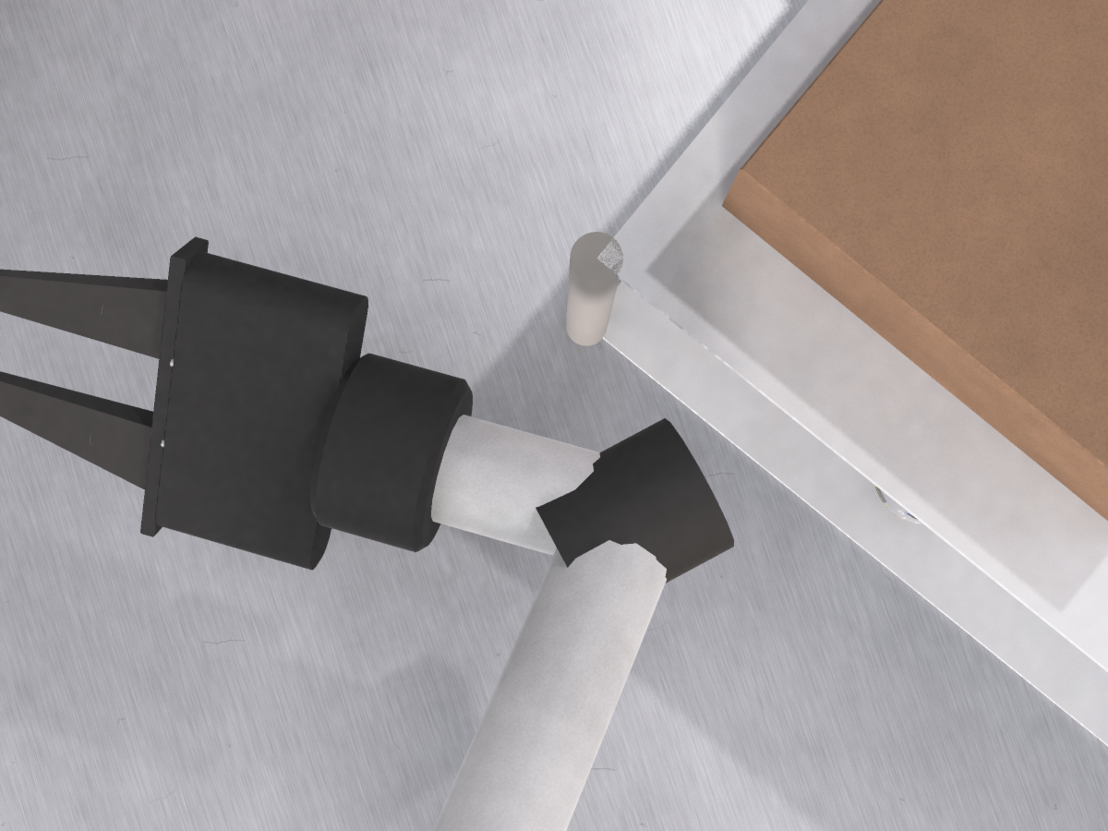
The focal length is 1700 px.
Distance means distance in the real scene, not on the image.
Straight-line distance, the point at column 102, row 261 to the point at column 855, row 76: 43 cm.
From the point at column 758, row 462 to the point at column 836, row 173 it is 27 cm.
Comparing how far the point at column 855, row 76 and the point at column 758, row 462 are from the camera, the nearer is the point at column 855, row 76.
